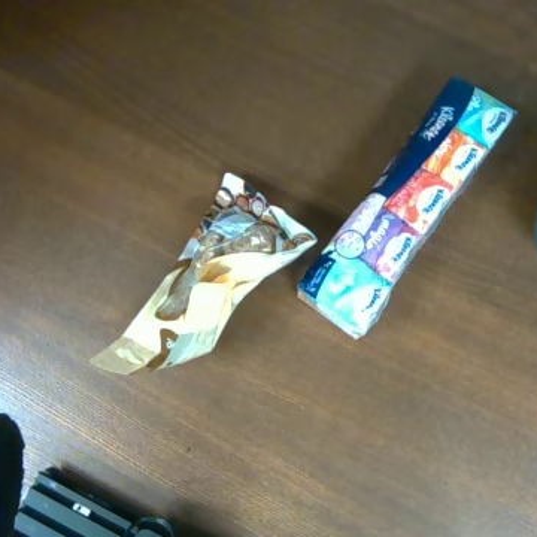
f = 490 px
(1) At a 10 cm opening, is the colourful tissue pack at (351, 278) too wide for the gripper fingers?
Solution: no
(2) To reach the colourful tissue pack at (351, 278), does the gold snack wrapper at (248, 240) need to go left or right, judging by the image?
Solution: right
